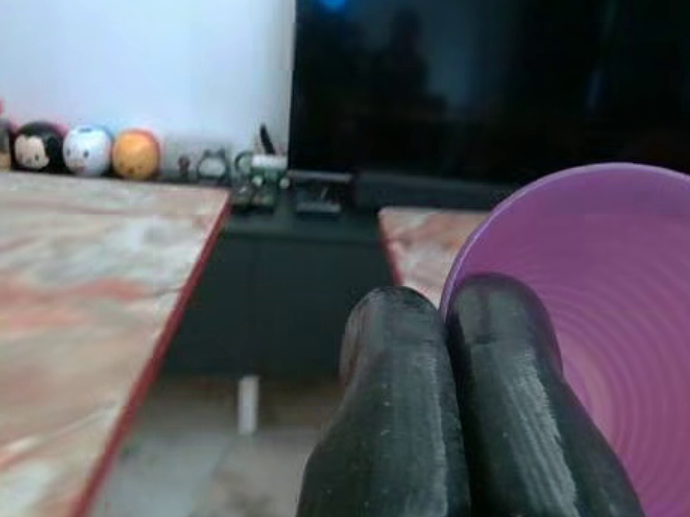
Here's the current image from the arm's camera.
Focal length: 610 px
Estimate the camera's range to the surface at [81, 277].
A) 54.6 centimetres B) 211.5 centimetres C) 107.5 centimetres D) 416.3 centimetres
A)

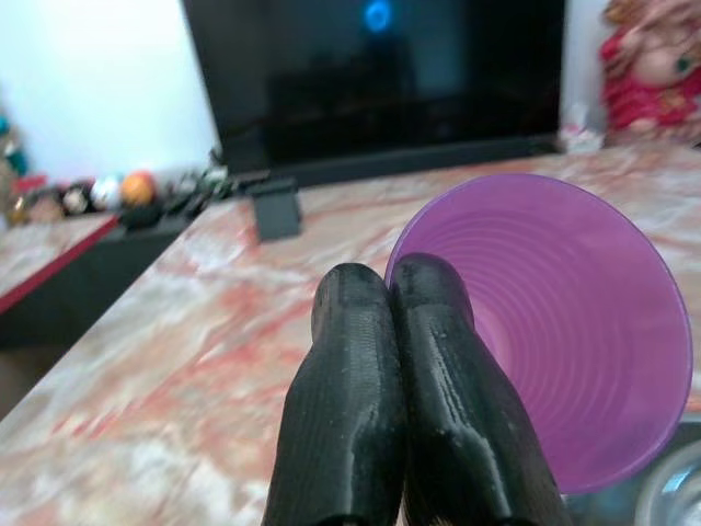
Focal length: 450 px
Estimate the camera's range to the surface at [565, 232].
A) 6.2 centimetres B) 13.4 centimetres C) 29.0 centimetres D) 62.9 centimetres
B)

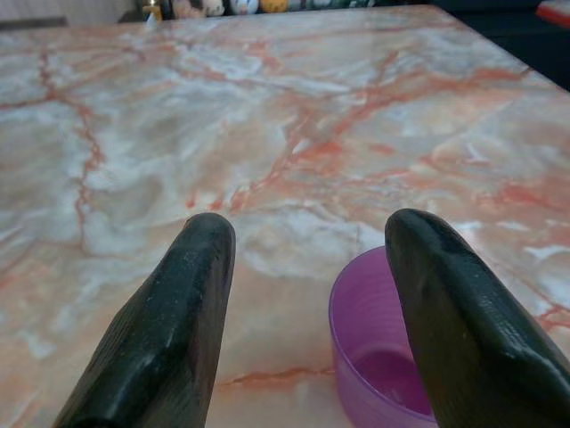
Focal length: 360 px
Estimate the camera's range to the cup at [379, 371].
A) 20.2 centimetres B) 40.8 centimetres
A)

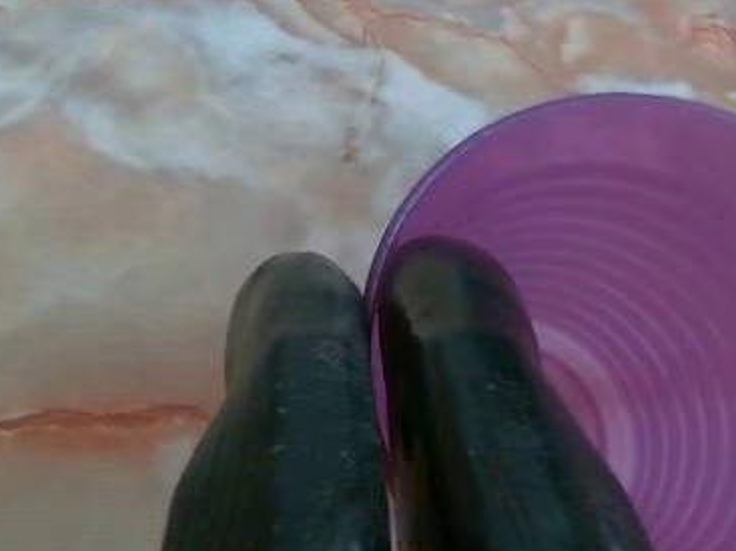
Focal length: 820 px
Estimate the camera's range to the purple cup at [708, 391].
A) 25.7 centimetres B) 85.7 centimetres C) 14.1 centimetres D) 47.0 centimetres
C)

